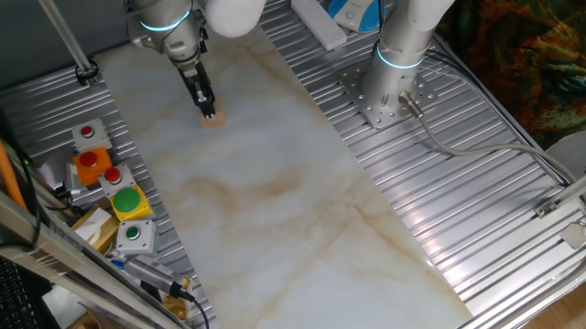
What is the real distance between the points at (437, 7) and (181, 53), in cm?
55.4
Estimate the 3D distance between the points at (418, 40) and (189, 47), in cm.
53.3
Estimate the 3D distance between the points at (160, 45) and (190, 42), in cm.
5.9
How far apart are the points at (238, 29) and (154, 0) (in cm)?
15.7
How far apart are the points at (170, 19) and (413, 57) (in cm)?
59.4
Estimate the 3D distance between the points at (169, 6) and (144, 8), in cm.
4.4
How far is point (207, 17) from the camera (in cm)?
70.4
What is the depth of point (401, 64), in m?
1.075
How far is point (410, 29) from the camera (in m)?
0.970
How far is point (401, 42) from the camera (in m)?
1.011
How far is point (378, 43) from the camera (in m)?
1.081
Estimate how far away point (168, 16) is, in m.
0.772
